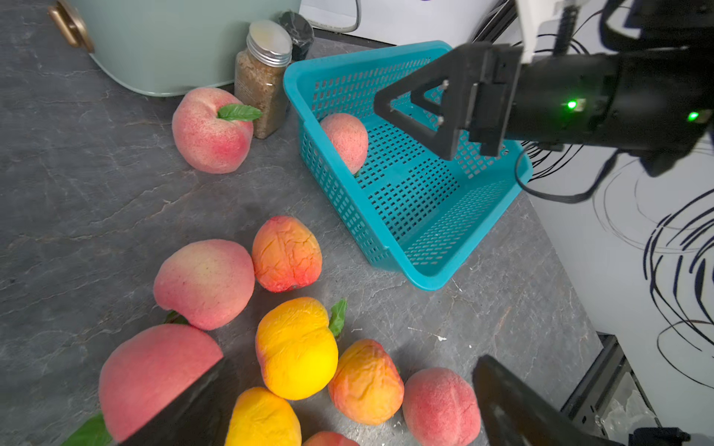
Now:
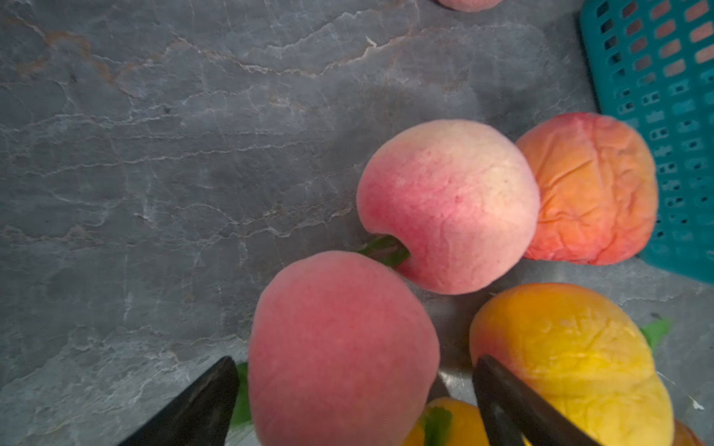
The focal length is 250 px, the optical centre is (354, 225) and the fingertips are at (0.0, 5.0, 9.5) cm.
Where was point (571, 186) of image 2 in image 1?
[267, 254]
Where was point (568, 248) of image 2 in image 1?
[279, 282]
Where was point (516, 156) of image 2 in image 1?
[218, 253]
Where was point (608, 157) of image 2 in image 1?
[281, 236]
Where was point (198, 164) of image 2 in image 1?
[41, 307]
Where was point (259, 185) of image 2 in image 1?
[92, 306]
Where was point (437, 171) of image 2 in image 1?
[173, 273]
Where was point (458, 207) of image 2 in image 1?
[185, 286]
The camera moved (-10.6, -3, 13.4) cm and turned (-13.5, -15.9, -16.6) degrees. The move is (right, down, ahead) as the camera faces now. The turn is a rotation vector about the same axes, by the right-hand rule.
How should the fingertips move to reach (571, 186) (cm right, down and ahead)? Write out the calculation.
Same point in image 1: (267, 254)
Lens distortion: small
Without the rotation = (267, 254) rotated by (13.5, 15.9, 16.6) degrees = (343, 180)
Disparity in x = 343 - 571 = -228 px
Pixels from centre = 343 - 354 = -11 px
Depth = (focal length * move right - pixels from centre * move ahead) / disparity = (250 * (-10.6) - (-11) * 13.4) / (-228) = (-2650 - (-147.4)) / (-228) = -2502.6 / (-228) = 11.0 cm
Right of the camera = (x - centre x) * depth / focal length = (571 - 354) * 11.0 / 250 = 9.5 cm
Down from the camera = (y - centre y) * depth / focal length = (186 - 225) * 11.0 / 250 = -1.7 cm
Offset = (right, down, depth) - fingertips = (9.5, -1.7, 11.0) - (0.0, 5.0, 9.5) = (9.5, -6.7, 1.5) cm
Between the fingers? no
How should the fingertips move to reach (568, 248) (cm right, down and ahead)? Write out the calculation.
Same point in image 1: (279, 282)
Lens distortion: small
Without the rotation = (279, 282) rotated by (13.5, 15.9, 16.6) degrees = (347, 209)
Disparity in x = 347 - 568 = -221 px
Pixels from centre = 347 - 354 = -7 px
Depth = (focal length * move right - pixels from centre * move ahead) / disparity = (250 * (-10.6) - (-7) * 13.4) / (-221) = (-2650 - (-93.8)) / (-221) = -2556.2 / (-221) = 11.6 cm
Right of the camera = (x - centre x) * depth / focal length = (568 - 354) * 11.6 / 250 = 9.9 cm
Down from the camera = (y - centre y) * depth / focal length = (248 - 225) * 11.6 / 250 = 1.1 cm
Offset = (right, down, depth) - fingertips = (9.9, 1.1, 11.6) - (0.0, 5.0, 9.5) = (9.9, -3.9, 2.1) cm
Between the fingers? no
